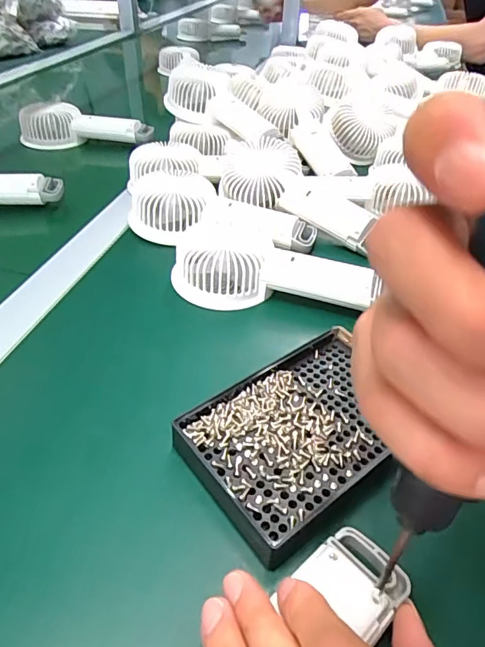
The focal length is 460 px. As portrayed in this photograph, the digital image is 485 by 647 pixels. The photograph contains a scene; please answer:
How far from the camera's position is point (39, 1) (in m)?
0.939

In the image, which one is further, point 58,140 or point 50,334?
point 58,140

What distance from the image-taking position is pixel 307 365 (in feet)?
1.002

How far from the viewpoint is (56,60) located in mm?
969

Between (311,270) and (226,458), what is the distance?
175 mm

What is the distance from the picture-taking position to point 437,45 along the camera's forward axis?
0.968 meters

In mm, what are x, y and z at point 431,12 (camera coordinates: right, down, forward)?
(671, -1103, 1619)

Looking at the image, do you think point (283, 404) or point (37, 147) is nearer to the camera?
point (283, 404)

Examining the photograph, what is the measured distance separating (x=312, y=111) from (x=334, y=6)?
895 mm

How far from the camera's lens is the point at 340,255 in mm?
440

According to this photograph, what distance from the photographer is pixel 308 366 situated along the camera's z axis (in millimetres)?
305

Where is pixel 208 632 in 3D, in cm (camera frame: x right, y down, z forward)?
(-1.3, 11.7, 17.2)

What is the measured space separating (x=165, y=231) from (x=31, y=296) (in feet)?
0.428

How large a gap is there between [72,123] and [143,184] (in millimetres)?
241

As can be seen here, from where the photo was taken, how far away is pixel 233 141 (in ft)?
1.787

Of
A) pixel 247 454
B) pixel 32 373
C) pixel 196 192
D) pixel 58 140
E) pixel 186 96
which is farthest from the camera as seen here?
pixel 58 140

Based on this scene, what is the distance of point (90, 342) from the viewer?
334 mm

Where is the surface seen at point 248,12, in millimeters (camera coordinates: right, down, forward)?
(17, -944, 1383)

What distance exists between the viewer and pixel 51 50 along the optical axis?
0.961 metres

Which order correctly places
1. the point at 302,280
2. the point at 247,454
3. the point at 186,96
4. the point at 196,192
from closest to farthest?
the point at 247,454, the point at 302,280, the point at 196,192, the point at 186,96

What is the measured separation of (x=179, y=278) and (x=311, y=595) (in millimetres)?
257

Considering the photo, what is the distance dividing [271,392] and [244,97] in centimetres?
44.7

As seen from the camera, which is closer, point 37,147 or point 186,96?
point 186,96
